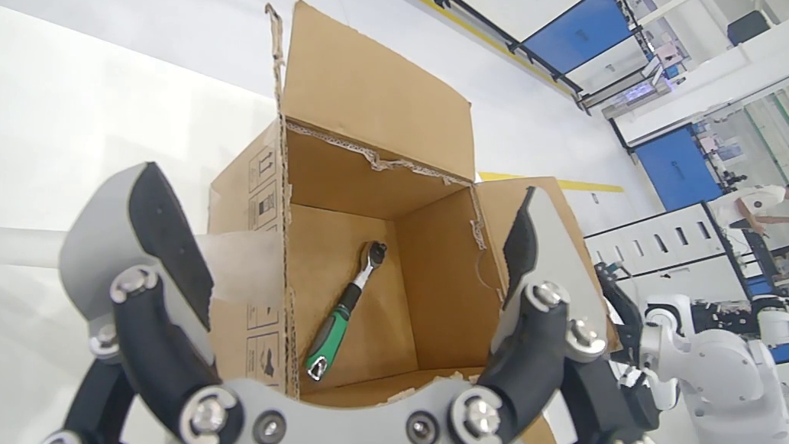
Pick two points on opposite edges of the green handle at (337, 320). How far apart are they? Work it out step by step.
True size ≈ 19.7 cm
Endpoints: (310, 377), (377, 241)
Apparent size = √((377 − 310)² + (377 − 241)²) = 152 px
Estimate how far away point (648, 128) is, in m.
5.607
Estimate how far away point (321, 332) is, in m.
0.416
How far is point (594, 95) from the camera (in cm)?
506.3
